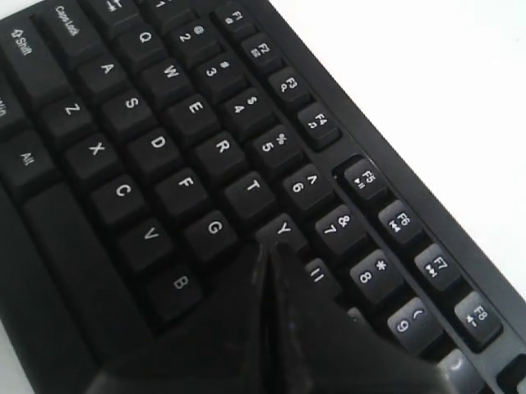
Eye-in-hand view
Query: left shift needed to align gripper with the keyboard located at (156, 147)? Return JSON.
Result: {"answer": true}
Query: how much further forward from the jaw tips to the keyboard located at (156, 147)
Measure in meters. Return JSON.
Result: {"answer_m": 0.040}
